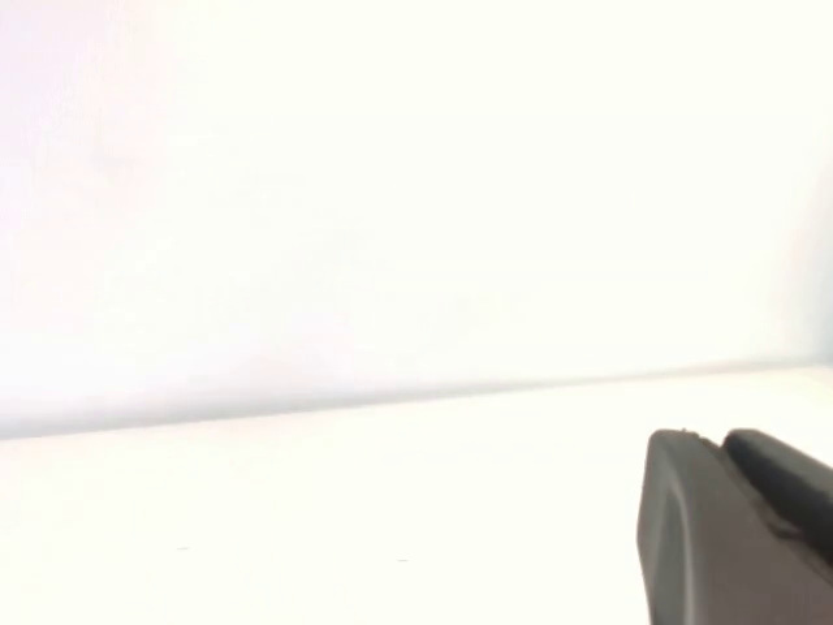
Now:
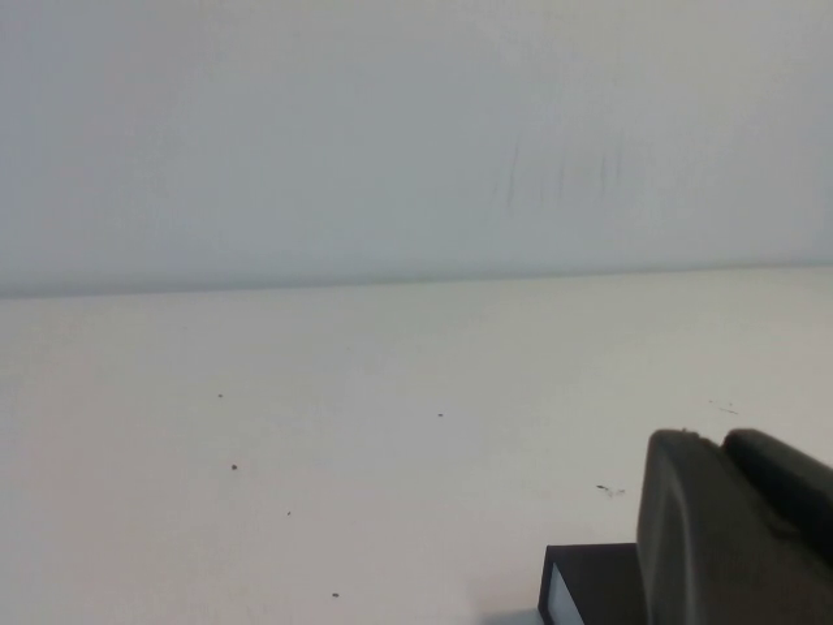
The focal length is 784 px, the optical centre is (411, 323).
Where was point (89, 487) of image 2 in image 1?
out of view
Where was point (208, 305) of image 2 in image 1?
[189, 438]
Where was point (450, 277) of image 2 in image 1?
[426, 400]
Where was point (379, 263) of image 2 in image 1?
[357, 390]
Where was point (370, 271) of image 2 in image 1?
[348, 397]
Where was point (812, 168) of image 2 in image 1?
[767, 287]
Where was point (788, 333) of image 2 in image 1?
hidden
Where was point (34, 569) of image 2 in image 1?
out of view
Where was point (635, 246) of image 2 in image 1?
[603, 365]
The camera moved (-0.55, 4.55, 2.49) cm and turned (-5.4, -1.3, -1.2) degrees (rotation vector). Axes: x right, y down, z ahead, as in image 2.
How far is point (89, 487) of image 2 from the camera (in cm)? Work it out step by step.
In image 1: out of view, so can't triangulate
Depth ≈ 43.2 cm
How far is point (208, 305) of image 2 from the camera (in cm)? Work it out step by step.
In image 1: (189, 438)
Lens distortion: small
Corrected for the turn = (189, 438) rotated by (5.4, 1.3, 1.2) degrees = (208, 358)
Disparity in y = 358 - 305 = 53 px
Pixels from centre = 358 - 323 = 35 px
Depth = (focal length · move down - pixels from centre · move ahead) / disparity = (784 · 4.55 - 35 · 2.49) / 53 = (3567.2 - 87.15) / 53 = 3480.05 / 53 = 65.7 cm
